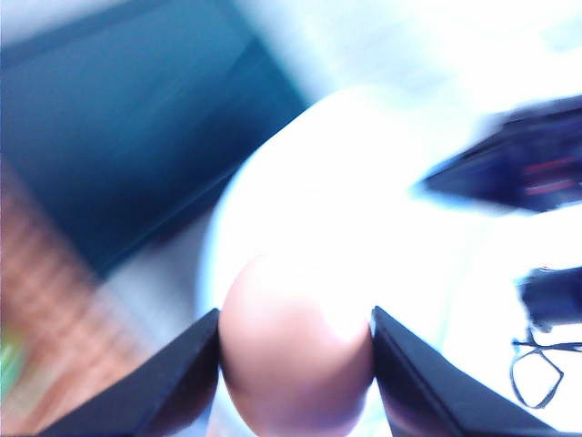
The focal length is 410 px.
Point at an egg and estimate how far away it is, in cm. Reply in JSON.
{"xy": [297, 360], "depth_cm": 9.2}
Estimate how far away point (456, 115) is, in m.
0.489
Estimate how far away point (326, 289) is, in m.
0.100
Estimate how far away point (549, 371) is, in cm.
44.8
